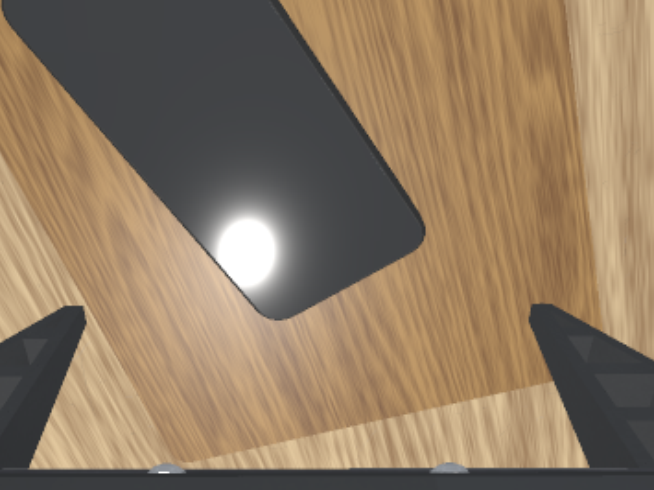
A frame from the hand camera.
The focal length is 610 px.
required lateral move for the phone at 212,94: left
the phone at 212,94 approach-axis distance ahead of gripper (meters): 0.098
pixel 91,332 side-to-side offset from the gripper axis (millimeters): left by 91
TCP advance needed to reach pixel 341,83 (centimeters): 10.7
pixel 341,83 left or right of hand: right
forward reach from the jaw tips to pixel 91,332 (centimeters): 10.4
